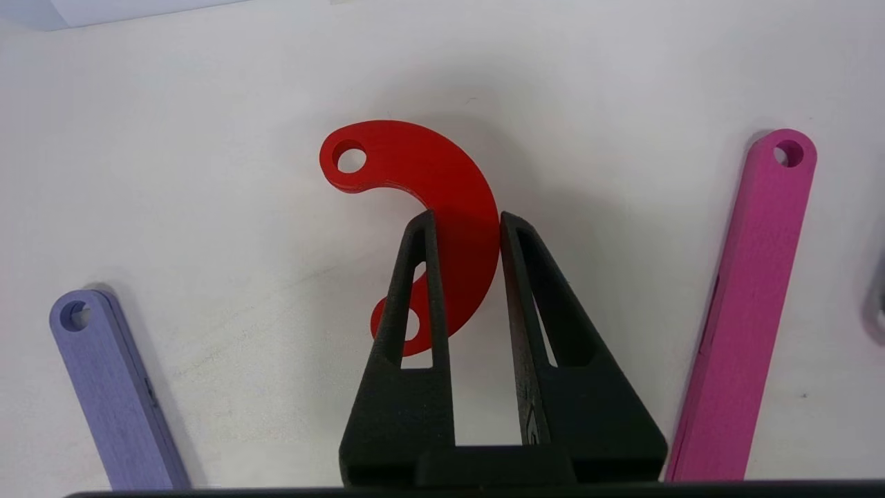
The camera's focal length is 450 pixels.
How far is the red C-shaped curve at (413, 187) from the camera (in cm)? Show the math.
Real span ≈ 6.1 cm
Edges: (362, 122), (490, 285)
Span in pixels = √((490 − 362)² + (285 − 122)²) = 207 px
Depth = focal length × real span ÷ span in pixels = 450 × 6.1 ÷ 207 = 13.3 cm
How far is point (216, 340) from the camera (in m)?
0.150
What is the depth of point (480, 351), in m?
0.145
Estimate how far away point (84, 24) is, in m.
0.166
